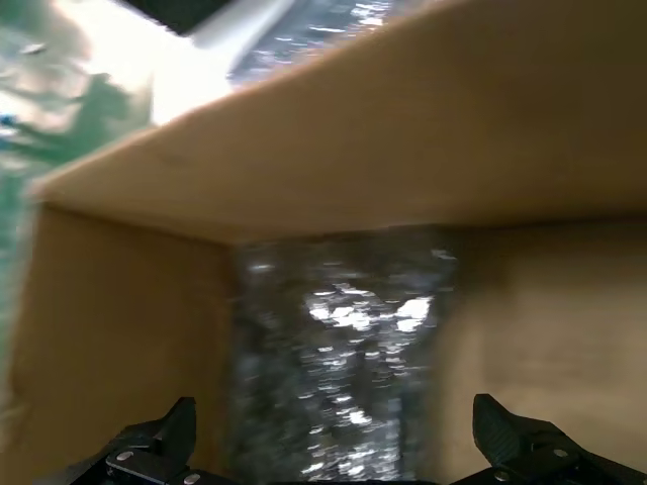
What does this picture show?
A black two-fingered gripper is poised over an open brown cardboard box with a shiny, dark plastic-wrapped item inside, and a blurry green and white area lies beyond the box.
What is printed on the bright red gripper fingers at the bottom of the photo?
The gripper fingers are black, not red.
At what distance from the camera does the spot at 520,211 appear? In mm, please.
about 176 mm
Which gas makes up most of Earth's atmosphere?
Nitrogen
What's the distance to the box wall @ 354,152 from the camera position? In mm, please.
about 128 mm
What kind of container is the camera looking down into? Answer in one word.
Box
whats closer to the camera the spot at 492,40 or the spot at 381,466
the spot at 492,40
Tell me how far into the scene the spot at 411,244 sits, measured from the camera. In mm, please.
about 223 mm
